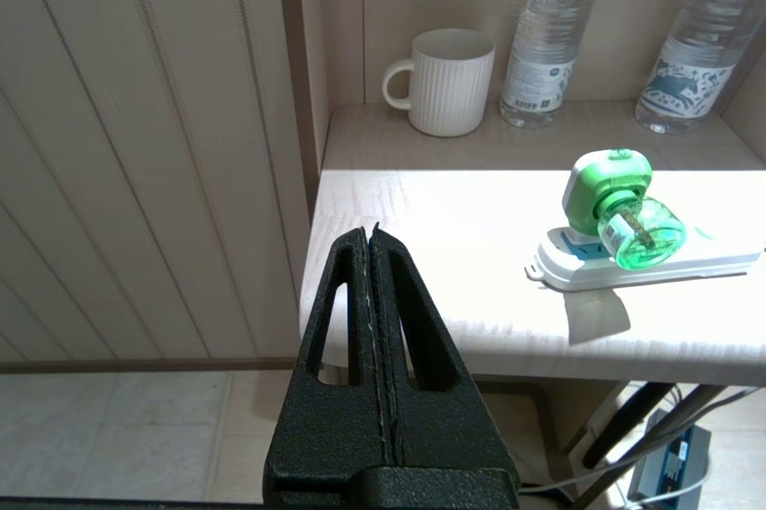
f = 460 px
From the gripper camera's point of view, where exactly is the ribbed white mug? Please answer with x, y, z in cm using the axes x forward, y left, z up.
51.2, -13.8, 17.1

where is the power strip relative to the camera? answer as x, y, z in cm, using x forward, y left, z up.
88.5, -66.9, -40.5

